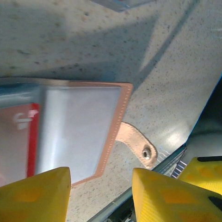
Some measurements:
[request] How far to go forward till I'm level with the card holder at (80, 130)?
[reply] 5.0 centimeters forward.
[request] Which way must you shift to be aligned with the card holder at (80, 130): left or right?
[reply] Left, as far as I can tell.
